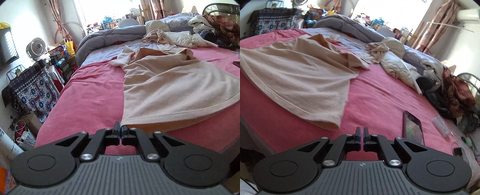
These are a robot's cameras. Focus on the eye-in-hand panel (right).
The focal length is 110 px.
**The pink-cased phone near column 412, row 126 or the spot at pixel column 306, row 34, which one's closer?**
I'd say the pink-cased phone near column 412, row 126.

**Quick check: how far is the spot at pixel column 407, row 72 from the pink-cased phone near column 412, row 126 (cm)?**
Approximately 44.6 centimetres.

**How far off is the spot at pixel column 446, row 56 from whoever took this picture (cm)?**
It's 174.0 centimetres away.

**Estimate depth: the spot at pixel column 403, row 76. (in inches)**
24.1 inches from the camera.

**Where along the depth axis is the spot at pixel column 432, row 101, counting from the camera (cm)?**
It's about 59.5 centimetres away.

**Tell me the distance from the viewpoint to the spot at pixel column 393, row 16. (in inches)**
About 84.2 inches.

